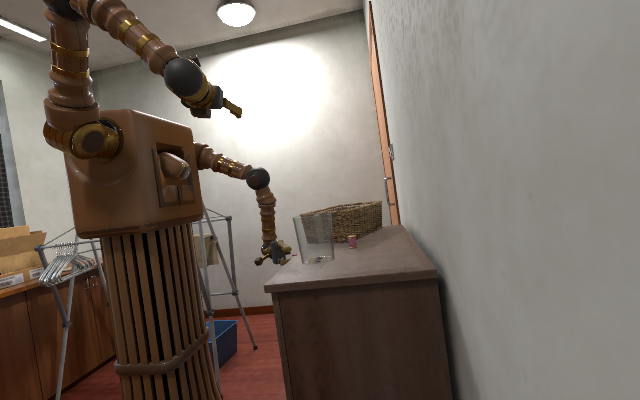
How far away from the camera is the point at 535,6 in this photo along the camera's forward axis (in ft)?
0.771

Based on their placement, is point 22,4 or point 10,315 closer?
point 10,315

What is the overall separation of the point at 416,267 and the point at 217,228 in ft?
8.562

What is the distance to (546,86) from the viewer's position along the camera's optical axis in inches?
9.24

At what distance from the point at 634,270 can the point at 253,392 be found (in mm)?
2038

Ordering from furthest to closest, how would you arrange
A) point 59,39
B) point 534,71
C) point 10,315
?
point 10,315
point 59,39
point 534,71

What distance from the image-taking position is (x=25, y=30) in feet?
7.734

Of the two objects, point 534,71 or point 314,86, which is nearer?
point 534,71

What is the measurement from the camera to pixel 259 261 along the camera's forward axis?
3.893ft

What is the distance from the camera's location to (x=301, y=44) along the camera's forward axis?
2.844 m

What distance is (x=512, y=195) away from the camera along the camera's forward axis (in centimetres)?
31.7

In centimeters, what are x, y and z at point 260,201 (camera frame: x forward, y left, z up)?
(123.8, 23.2, -0.6)

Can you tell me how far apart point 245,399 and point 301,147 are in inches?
77.33

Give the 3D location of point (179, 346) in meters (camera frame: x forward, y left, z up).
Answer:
(0.987, 0.437, -0.456)

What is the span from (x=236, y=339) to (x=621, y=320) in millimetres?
2481

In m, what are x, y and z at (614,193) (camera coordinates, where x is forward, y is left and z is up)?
(0.183, -0.170, 0.004)

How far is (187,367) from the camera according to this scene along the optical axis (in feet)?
3.317

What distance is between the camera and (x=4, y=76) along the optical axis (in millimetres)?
2409

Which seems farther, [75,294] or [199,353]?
[75,294]

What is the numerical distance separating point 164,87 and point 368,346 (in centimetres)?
316.8

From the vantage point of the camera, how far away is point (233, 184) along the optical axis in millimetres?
3015

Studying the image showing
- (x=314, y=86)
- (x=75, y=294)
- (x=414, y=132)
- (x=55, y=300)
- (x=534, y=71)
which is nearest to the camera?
(x=534, y=71)

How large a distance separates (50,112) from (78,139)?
7.6cm
